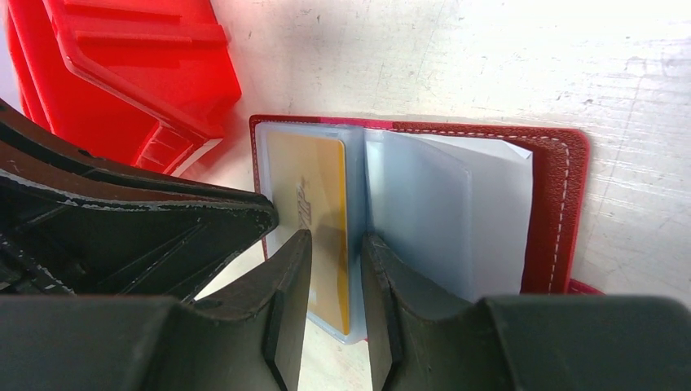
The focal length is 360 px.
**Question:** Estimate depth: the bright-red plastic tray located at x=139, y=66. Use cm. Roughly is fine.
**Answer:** ~16 cm.

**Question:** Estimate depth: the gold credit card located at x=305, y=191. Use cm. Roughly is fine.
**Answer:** ~16 cm.

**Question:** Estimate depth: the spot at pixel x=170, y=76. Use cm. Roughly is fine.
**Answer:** ~17 cm.

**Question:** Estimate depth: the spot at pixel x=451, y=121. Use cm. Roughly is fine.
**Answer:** ~11 cm.

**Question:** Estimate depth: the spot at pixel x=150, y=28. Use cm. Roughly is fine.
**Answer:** ~16 cm.

